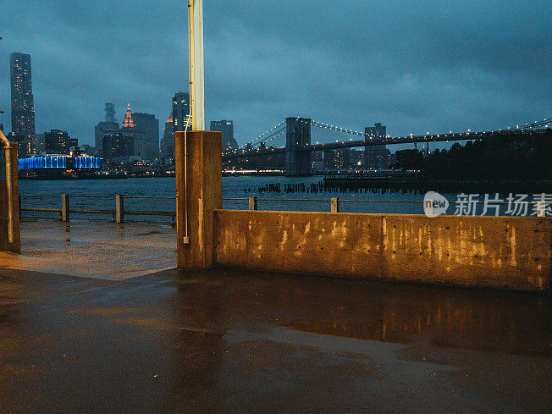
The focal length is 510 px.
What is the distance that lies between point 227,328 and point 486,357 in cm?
278

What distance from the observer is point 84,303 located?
7.06 metres

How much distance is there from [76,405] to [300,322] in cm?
292

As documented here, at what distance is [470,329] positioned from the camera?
5871 mm

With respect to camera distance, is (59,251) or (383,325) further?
(59,251)

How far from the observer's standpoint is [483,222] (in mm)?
7769

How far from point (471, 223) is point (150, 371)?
5382 millimetres

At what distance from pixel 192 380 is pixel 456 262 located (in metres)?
5.01

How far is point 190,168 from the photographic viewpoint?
31.1ft

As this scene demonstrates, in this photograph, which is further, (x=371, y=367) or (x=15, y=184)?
(x=15, y=184)

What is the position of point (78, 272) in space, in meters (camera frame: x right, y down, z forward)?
(-3.60, 1.19, 9.24)

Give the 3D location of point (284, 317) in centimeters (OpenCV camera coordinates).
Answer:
(11, 139, 636)

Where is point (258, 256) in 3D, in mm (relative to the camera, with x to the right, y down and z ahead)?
(-318, 913, 9316)

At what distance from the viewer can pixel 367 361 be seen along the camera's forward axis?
4.86 metres

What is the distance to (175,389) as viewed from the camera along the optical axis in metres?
4.25

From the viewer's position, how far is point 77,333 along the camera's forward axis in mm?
5736

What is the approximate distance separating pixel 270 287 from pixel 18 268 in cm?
506

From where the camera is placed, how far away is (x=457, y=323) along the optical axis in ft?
20.0

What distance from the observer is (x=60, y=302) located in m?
7.11

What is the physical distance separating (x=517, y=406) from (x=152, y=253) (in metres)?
9.25

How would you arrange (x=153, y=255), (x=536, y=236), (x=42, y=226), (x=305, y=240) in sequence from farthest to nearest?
(x=42, y=226), (x=153, y=255), (x=305, y=240), (x=536, y=236)

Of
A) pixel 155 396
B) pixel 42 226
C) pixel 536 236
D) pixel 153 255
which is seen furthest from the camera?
pixel 42 226
